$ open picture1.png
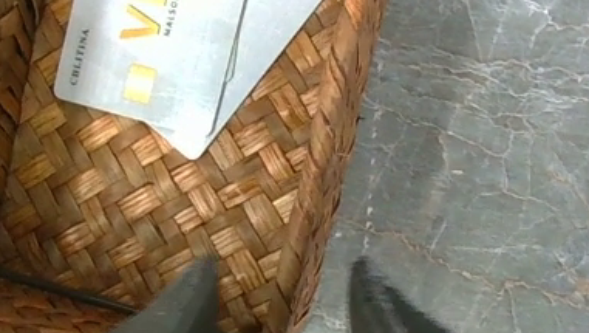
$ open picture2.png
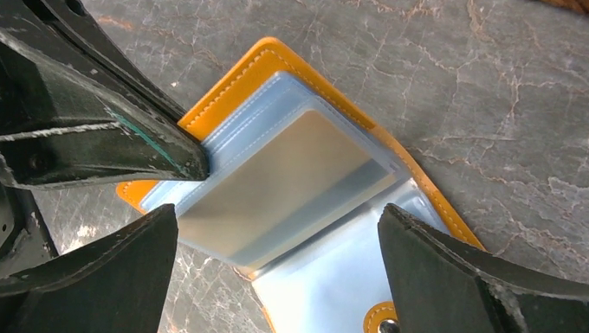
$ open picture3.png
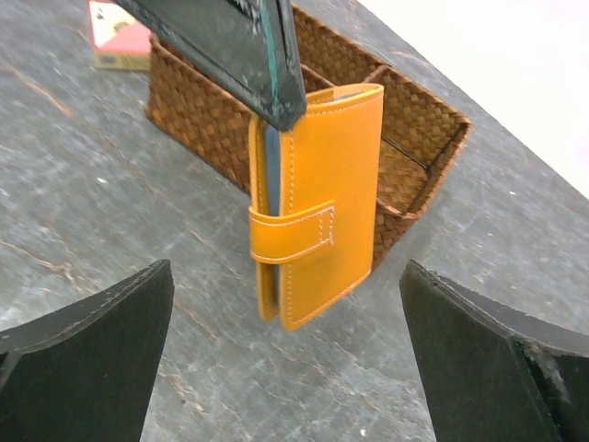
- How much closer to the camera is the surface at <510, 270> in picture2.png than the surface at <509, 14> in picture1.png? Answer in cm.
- 11.7 cm.
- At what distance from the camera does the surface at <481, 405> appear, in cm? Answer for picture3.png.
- 8.7 cm.
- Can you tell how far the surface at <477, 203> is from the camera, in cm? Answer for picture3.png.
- 45.0 cm.
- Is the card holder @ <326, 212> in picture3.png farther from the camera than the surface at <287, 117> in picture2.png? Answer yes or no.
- Yes.
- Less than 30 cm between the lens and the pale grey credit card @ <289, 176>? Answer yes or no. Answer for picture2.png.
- Yes.
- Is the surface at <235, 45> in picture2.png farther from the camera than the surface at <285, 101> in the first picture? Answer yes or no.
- Yes.
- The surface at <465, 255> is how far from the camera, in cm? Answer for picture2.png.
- 9.3 cm.
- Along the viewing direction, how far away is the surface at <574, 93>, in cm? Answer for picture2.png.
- 15.1 cm.
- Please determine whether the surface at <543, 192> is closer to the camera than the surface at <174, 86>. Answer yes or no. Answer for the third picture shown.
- No.
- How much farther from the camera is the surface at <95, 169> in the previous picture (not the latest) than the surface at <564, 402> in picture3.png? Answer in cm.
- 8.8 cm.
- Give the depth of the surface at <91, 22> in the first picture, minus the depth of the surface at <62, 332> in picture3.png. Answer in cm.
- 13.4 cm.
